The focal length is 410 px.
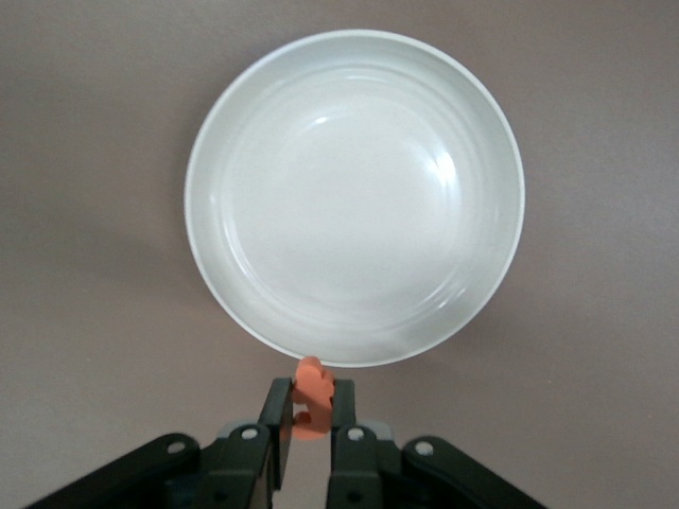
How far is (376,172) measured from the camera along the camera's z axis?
25.3 cm

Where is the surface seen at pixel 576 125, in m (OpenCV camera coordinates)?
(0.147, -0.082, 0.256)

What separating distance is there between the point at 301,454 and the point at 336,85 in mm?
263

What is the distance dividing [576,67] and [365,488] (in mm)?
266

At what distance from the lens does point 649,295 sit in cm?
29.0

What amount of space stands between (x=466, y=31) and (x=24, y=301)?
32.9 centimetres

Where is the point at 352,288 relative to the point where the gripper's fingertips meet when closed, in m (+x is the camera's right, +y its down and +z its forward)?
(0.018, -0.038, 0.110)

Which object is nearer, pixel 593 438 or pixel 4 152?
pixel 4 152

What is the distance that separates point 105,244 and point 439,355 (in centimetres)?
23.9

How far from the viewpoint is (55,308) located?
0.274m

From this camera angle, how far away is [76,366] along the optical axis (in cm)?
28.6

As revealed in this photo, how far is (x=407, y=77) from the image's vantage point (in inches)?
9.11

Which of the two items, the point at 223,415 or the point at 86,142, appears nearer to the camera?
the point at 86,142

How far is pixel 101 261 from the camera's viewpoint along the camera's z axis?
266 millimetres

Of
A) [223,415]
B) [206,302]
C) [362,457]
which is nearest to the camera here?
[362,457]

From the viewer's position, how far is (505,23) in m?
0.238

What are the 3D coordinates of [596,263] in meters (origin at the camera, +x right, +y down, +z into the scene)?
(0.176, 0.005, 0.282)

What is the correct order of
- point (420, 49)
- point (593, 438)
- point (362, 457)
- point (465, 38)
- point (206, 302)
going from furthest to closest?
point (593, 438) → point (206, 302) → point (465, 38) → point (420, 49) → point (362, 457)

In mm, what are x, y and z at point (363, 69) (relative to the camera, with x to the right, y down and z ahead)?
(12, -105, 229)

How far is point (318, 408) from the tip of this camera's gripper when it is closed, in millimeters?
14

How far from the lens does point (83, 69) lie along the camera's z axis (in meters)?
0.235

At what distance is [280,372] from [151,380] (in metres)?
0.092

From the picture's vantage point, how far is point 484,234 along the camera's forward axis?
25.9cm

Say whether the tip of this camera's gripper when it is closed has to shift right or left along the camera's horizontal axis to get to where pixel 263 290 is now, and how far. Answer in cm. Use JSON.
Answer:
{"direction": "left", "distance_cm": 4.0}

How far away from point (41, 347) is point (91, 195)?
11.6cm

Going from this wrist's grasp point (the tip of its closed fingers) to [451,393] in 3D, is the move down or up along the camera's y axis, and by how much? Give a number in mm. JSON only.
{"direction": "down", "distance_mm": 43}
